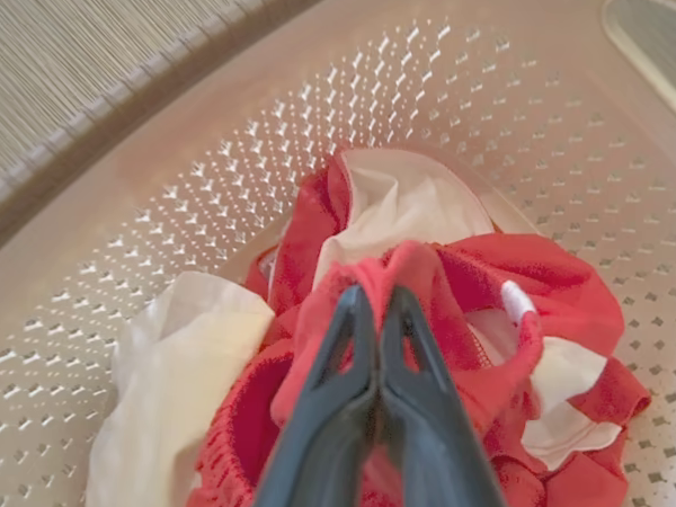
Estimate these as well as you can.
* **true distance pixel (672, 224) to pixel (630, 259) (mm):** 35
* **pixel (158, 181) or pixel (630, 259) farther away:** pixel (630, 259)
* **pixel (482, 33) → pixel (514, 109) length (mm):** 43
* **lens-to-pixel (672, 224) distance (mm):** 218
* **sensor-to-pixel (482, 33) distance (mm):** 208
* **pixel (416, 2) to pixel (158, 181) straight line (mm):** 109
